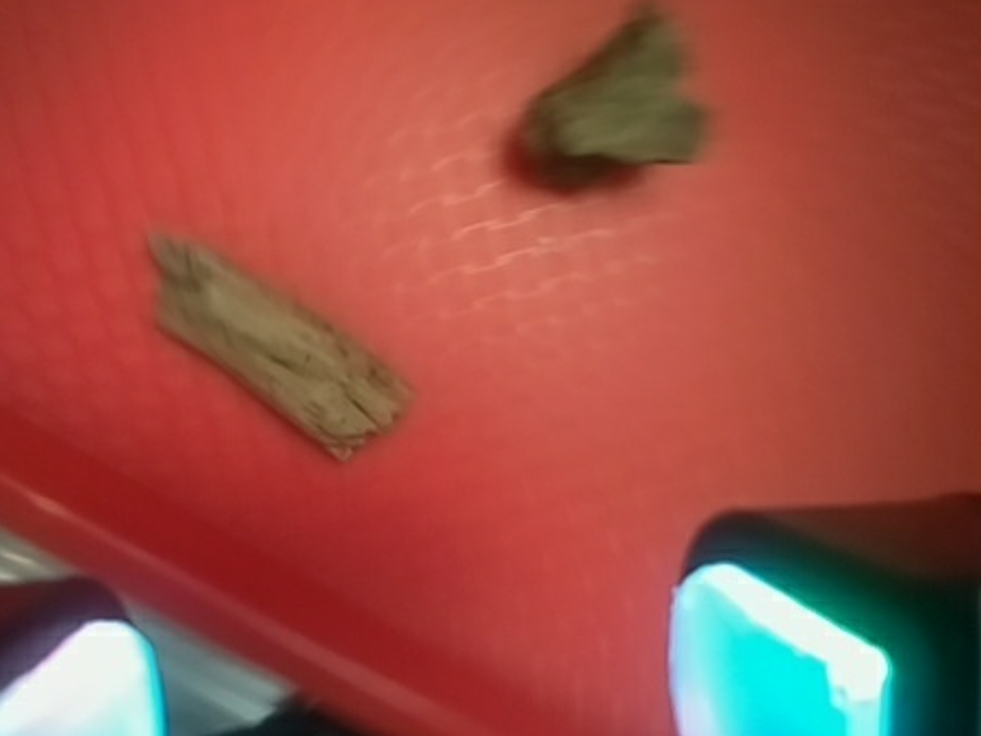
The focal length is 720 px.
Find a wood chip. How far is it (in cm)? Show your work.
Position in the image: (274, 346)
Edge pixels: (154, 258), (386, 429)
Span in the image = √((386 - 154)² + (429 - 258)²) = 288 px
True span ≈ 7.4 cm
Distance = focal length × true span / span in the image = 720 × 7.4 / 288 = 18.5 cm
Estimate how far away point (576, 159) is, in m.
0.193
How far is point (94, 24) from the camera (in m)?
0.181
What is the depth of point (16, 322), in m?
0.178
